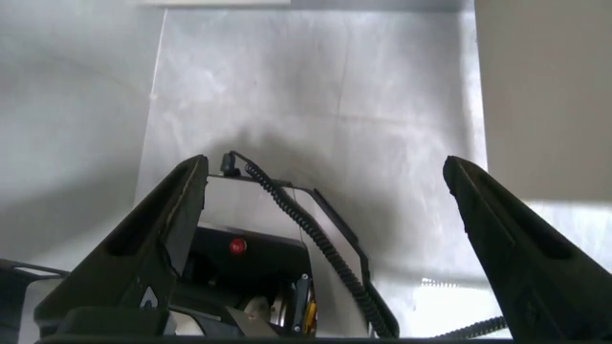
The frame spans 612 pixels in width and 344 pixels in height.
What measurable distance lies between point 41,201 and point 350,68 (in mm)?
764

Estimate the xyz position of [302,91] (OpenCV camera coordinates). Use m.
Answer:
(-0.006, -0.211, 0.808)

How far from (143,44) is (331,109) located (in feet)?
1.828

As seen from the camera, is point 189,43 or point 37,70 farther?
point 189,43

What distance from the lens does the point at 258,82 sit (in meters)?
0.840

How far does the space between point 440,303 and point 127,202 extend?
85.7 cm

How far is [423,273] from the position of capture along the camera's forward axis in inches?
27.88

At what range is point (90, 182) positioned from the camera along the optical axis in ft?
2.514

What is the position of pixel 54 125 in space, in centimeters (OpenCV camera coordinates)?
(-54.3, -10.2, 66.9)

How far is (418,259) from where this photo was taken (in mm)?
712

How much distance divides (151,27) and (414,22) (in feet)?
2.340

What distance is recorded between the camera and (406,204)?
72.4 centimetres

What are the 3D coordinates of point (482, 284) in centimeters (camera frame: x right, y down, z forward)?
(38.5, 24.3, 67.1)

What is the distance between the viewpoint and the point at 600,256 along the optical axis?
24.35 inches

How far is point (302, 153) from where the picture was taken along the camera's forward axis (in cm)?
79.5

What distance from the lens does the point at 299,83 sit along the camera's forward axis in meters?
0.811

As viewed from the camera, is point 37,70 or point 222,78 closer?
point 37,70

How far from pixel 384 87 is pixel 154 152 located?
66.1 cm

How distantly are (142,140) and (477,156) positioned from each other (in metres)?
0.886

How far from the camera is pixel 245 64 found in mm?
853

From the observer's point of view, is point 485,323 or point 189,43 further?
point 189,43
